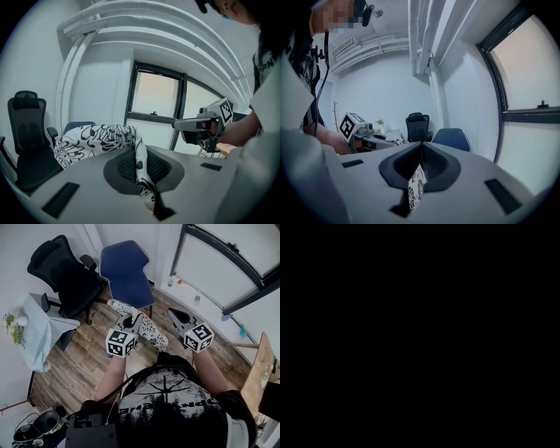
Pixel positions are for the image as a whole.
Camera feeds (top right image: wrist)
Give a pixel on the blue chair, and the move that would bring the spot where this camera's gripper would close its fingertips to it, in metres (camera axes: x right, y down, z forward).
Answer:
[451,138], offset (0.358, 0.272, 0.578)

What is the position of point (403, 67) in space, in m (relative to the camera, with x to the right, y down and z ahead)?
(-0.477, -1.132, 1.544)

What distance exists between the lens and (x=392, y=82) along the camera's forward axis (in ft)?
4.975

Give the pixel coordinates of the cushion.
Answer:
[416,182]

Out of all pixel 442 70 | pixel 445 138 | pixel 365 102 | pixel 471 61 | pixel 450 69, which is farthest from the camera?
pixel 365 102

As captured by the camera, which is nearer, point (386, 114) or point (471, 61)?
point (471, 61)

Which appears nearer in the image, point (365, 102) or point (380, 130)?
point (380, 130)

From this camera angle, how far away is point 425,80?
1.581 meters

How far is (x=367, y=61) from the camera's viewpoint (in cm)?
145.7

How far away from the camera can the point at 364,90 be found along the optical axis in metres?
1.451

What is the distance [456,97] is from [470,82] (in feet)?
1.055

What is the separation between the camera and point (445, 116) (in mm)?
1312

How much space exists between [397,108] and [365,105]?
3.066 feet

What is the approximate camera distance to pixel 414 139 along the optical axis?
1.280m

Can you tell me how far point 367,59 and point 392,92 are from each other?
158.5cm

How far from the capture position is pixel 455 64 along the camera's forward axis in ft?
2.321

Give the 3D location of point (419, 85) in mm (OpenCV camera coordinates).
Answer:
(-44, -631, 1567)

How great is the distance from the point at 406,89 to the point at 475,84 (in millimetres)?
1388

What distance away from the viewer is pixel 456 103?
0.886 m
